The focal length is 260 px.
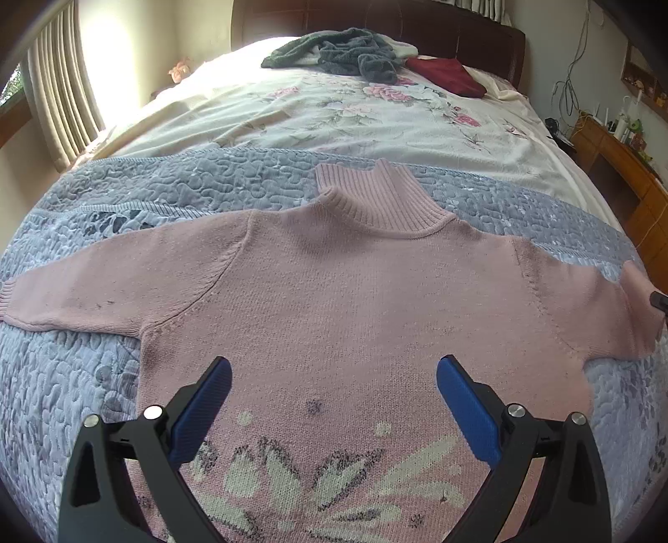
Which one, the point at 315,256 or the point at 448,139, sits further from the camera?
the point at 448,139

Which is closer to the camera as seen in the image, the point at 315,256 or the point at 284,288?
the point at 284,288

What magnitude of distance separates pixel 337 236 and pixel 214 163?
0.243m

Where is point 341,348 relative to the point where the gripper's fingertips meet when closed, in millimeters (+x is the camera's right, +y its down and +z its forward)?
(7, 19, 80)

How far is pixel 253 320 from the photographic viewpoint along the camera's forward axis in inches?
8.69

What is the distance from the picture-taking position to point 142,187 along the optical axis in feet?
1.012

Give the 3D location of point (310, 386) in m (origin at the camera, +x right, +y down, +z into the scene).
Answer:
(-0.018, 0.080, 0.189)

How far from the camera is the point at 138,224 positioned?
27.1cm

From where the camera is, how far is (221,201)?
1.054 feet

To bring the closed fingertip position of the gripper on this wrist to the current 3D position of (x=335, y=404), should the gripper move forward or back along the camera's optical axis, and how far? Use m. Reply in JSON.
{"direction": "forward", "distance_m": 0.052}

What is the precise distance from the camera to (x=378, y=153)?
40.2cm

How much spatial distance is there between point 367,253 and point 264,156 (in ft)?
0.797

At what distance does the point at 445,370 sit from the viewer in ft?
0.345

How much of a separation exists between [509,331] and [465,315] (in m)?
0.054

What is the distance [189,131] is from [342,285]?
49.6cm

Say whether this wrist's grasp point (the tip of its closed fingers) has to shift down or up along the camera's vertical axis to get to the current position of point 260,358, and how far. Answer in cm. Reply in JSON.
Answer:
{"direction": "down", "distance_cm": 2.6}

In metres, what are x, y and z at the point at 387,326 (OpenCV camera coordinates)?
(0.048, 0.037, 0.224)

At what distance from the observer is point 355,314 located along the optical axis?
231 mm

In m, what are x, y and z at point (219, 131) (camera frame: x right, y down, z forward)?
(-0.231, -0.308, 0.412)

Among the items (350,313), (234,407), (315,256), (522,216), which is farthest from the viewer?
(522,216)

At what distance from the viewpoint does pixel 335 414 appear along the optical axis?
17.7 centimetres

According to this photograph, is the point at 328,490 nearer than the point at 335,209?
Yes

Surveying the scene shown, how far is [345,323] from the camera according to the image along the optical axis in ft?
0.739

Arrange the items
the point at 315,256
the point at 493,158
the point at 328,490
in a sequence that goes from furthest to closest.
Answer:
the point at 493,158 → the point at 315,256 → the point at 328,490

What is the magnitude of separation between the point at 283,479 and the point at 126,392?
159 mm

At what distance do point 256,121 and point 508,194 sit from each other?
0.504 m

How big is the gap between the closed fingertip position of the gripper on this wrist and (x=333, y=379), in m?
0.076
